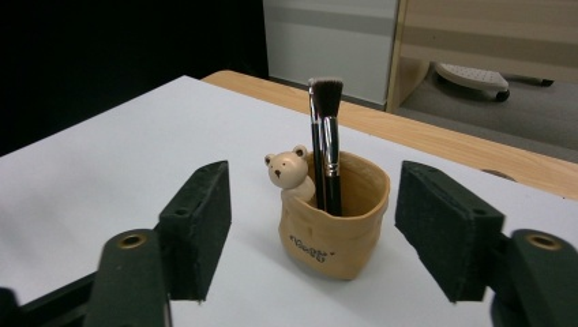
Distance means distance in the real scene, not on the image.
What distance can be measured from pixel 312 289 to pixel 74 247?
0.23m

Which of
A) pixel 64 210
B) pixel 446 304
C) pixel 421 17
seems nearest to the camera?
pixel 446 304

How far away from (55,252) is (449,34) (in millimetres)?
1399

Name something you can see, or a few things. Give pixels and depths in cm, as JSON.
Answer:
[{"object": "pot", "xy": [333, 228], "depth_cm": 19.3}, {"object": "black makeup brush", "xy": [326, 136], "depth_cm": 23.0}]

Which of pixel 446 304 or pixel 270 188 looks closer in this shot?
pixel 446 304

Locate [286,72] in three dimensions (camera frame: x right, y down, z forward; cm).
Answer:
(-0.7, -53.2, 174.3)

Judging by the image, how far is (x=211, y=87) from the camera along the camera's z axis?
0.54 m

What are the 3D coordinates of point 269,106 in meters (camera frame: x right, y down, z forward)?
(-0.030, -0.089, 0.467)

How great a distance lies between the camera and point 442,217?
76 millimetres

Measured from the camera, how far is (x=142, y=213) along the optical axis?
0.31 metres

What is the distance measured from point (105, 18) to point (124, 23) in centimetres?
6.6

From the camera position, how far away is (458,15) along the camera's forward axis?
1.14m

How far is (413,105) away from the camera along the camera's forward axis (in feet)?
5.33

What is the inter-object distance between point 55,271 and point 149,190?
0.11 meters

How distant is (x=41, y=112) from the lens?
0.92 m

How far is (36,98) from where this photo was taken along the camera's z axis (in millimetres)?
893

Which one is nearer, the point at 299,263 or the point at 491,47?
the point at 299,263

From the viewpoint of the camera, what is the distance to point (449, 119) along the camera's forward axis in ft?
4.90
